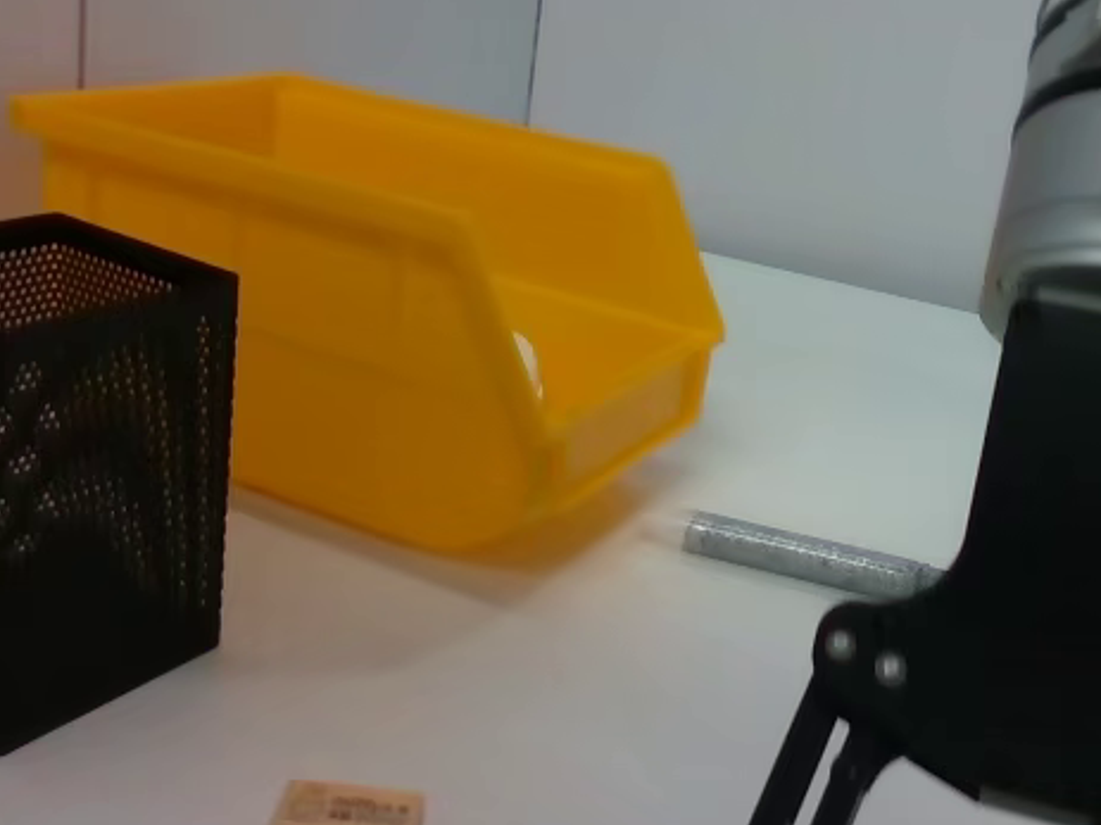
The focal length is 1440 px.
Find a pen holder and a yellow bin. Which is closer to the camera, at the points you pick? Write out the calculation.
Pen holder: at (74, 343), depth ≈ 33.6 cm
Yellow bin: at (398, 236), depth ≈ 43.9 cm
Comparison: 33.6 < 43.9
Closer: pen holder
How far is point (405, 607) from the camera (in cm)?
44.1
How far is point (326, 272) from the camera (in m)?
0.456
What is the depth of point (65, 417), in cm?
34.0
